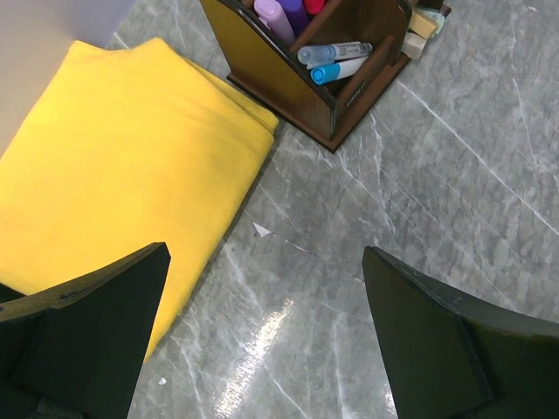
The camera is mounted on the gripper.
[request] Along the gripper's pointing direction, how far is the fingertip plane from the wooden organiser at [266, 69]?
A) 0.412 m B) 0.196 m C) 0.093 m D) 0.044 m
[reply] B
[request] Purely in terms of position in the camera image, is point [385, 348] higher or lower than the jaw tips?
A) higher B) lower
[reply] B
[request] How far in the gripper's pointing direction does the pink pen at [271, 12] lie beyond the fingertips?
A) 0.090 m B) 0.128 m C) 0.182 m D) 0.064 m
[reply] C
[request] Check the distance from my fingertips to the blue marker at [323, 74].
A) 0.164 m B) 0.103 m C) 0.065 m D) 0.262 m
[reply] A
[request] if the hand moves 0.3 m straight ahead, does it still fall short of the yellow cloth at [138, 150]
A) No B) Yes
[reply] A
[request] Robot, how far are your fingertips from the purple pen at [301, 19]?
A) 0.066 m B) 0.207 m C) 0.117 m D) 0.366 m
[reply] B
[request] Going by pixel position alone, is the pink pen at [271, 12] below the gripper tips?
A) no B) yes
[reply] A
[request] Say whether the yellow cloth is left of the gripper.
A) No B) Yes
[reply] B
